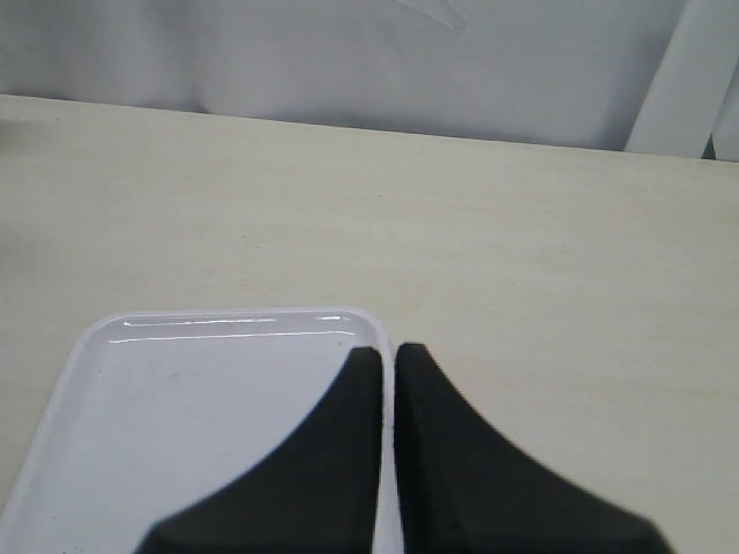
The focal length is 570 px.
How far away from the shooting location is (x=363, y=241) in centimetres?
49.0

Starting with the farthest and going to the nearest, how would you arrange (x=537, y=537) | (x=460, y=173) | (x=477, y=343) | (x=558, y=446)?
(x=460, y=173), (x=477, y=343), (x=558, y=446), (x=537, y=537)

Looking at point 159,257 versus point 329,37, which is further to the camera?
point 329,37

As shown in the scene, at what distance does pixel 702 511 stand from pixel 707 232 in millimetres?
313

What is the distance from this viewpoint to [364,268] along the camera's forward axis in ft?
1.510

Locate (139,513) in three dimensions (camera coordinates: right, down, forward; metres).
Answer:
(-0.116, 0.130, 0.289)

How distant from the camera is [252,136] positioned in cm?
64.7

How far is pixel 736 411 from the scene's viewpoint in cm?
36.4

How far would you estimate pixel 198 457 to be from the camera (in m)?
0.315

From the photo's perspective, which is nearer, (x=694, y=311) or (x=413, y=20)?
(x=694, y=311)

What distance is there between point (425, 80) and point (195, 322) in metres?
0.410

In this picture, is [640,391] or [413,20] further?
[413,20]

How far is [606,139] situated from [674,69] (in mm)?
103

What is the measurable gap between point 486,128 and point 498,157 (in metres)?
0.058

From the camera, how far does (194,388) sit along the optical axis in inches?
13.90

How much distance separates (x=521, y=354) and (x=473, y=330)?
0.120ft

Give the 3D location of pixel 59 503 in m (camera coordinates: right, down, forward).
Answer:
(-0.156, 0.126, 0.290)

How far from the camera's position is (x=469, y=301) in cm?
43.4

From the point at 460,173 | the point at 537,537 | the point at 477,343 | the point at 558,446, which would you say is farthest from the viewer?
the point at 460,173

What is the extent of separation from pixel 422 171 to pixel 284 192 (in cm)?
15.2

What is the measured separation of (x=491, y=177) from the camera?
0.605 meters

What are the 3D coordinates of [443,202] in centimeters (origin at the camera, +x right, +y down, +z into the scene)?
(7.3, -5.1, 55.5)

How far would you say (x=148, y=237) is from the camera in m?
0.476
